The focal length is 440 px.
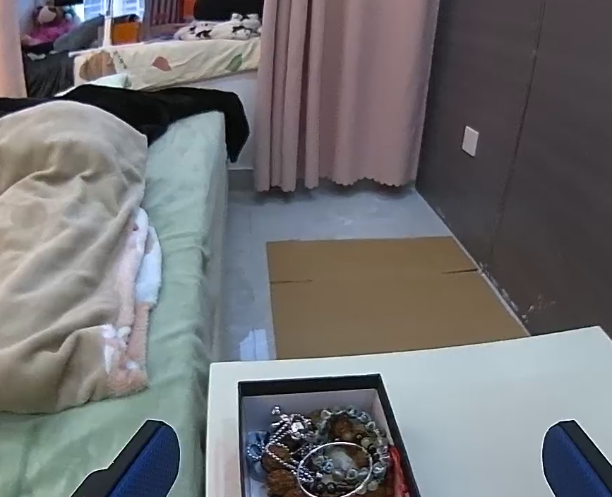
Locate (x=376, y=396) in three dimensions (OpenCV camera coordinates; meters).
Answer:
(0.051, 0.108, 0.303)

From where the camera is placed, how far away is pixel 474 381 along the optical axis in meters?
0.368

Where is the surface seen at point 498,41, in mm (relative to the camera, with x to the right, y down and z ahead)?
(577, -671, 1161)

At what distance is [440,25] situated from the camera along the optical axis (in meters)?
1.549

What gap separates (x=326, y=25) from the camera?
145.4cm

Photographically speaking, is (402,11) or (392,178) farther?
(392,178)

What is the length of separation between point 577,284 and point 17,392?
106.7 centimetres

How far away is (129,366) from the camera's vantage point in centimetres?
35.8

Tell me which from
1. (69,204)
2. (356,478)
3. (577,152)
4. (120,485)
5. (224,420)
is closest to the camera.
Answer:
(120,485)

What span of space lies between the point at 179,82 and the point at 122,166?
3.531 feet

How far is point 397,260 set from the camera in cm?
139.0

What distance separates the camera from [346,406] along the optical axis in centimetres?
30.8

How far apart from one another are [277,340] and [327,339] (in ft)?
0.412

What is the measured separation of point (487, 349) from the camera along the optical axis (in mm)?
405

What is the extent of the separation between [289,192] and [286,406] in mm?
1586

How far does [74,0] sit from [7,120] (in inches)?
67.66

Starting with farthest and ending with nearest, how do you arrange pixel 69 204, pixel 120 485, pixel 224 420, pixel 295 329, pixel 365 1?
pixel 365 1 > pixel 295 329 > pixel 69 204 > pixel 224 420 > pixel 120 485

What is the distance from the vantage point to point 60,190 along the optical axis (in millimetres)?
540

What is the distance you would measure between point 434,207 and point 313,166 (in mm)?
515

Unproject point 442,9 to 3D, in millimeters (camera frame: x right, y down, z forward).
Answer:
(516, -985, 1509)

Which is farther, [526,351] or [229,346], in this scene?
[229,346]

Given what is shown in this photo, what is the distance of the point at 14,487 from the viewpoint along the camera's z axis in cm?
25.3

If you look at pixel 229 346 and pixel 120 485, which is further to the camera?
pixel 229 346
